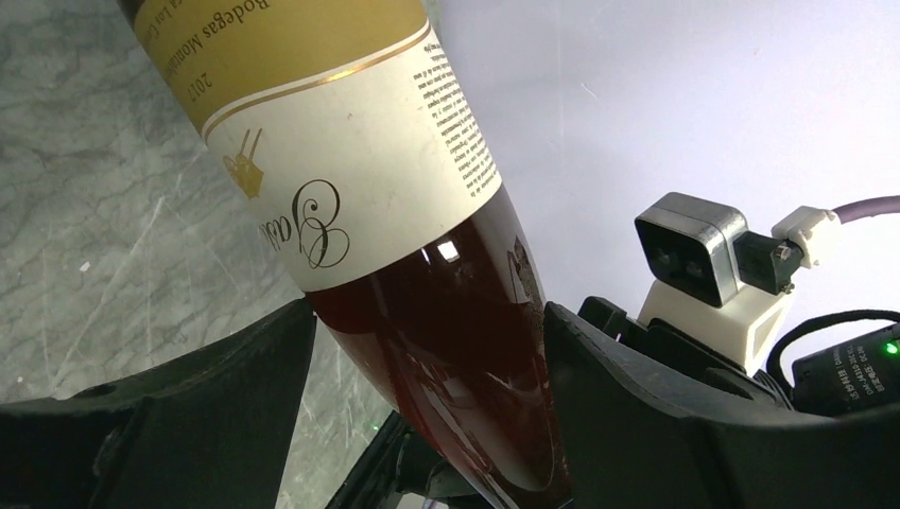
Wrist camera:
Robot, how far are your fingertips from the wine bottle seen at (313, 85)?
8 cm.
